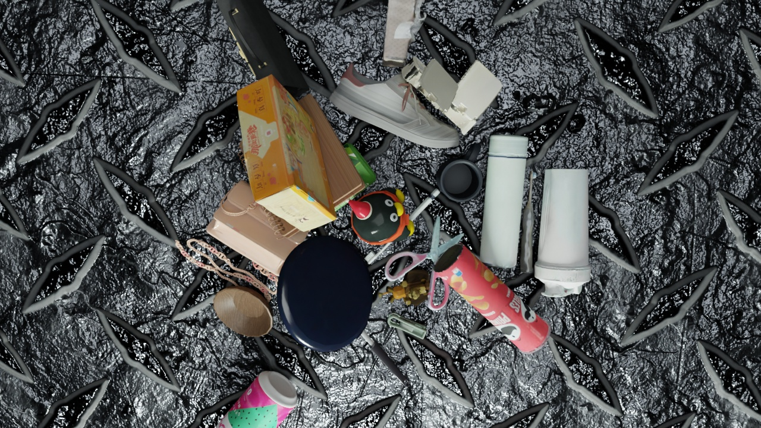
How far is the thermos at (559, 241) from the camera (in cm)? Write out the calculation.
Edge pixels: (563, 169), (562, 297)
Actual size parallel to the image plane ≈ 22.5 cm
Apparent size = √((563 − 562)² + (297 − 169)²) = 128 px
Focal length ≈ 550 px
Distance from the camera = focal length × actual size ÷ apparent size = 550 × 22.5 ÷ 128 = 96.7 cm
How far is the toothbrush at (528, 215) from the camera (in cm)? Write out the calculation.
Edge pixels: (530, 169), (528, 273)
Actual size parallel to the image plane ≈ 18.7 cm
Apparent size = √((530 − 528)² + (273 − 169)²) = 104 px
Distance from the camera = focal length × actual size ÷ apparent size = 550 × 18.7 ÷ 104 = 98.9 cm
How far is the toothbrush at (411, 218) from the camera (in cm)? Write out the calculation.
Edge pixels: (367, 261), (439, 190)
Actual size parallel to the image plane ≈ 18.5 cm
Apparent size = √((439 − 367)² + (261 − 190)²) = 101 px
Distance from the camera = focal length × actual size ÷ apparent size = 550 × 18.5 ÷ 101 = 100.7 cm
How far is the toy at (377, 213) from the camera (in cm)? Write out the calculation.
Edge pixels: (351, 227), (405, 209)
Actual size parallel to the image plane ≈ 9.7 cm
Apparent size = √((405 − 351)² + (227 − 209)²) = 57 px
Distance from the camera = focal length × actual size ÷ apparent size = 550 × 9.7 ÷ 57 = 93.6 cm
